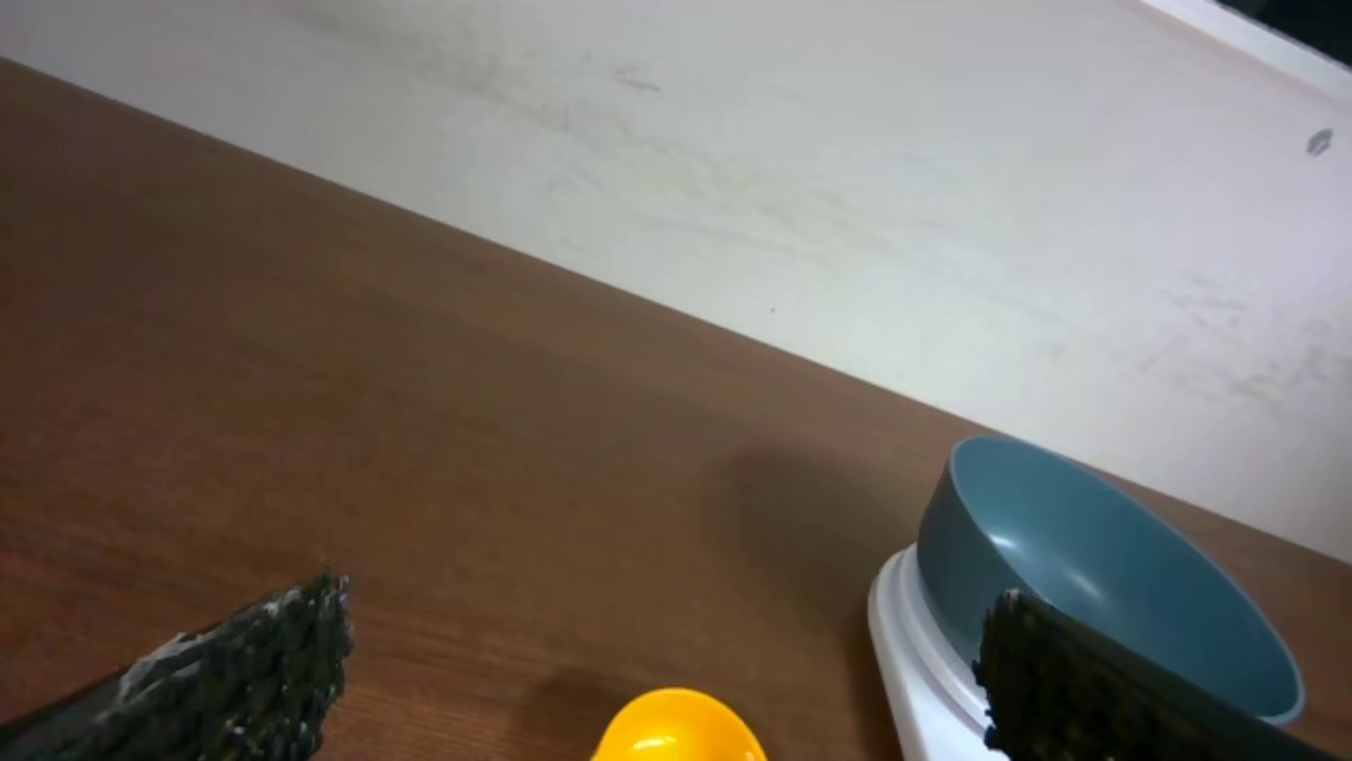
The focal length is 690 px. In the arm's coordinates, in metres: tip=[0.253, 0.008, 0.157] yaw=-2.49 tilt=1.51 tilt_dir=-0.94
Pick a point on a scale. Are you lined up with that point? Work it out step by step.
Scale: at (909, 645)
Going straight down, the gripper lands: below the image
Error right in the image ≈ 0.175 m
Error up in the image ≈ 0.158 m
Image right, in the arm's axes = (cos(yaw), sin(yaw)) = (cos(-2.49), sin(-2.49)) = (-0.795, -0.606)
Image up, in the arm's axes = (-sin(yaw), cos(yaw)) = (0.606, -0.795)
Move = error right × image right + error up × image up = 0.175 × (-0.795, -0.606) + 0.158 × (0.606, -0.795) = (-0.043, -0.232) m
New position = tip + move = (0.253, 0.008) + (-0.043, -0.232) = (0.210, -0.224) m
Distance to move = √((-0.043)² + (-0.232)²) = 0.236 m
Lined up (within 0.02 m)? 0.236 ≥ 0.02, so no
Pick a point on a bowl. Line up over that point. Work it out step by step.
Bowl: at (1099, 554)
Going straight down, the gripper lands: below the image
Error right in the image ≈ 0.300 m
Error up in the image ≈ 0.227 m
Image right, in the arm's axes = (cos(yaw), sin(yaw)) = (cos(-2.49), sin(-2.49)) = (-0.795, -0.606)
Image up, in the arm's axes = (-sin(yaw), cos(yaw)) = (0.606, -0.795)
Move = error right × image right + error up × image up = 0.300 × (-0.795, -0.606) + 0.227 × (0.606, -0.795) = (-0.101, -0.362) m
New position = tip + move = (0.253, 0.008) + (-0.101, -0.362) = (0.152, -0.354) m
Distance to move = √((-0.101)² + (-0.362)²) = 0.376 m
Lined up before the move (within 0.02 m)? 0.376 ≥ 0.02, so no
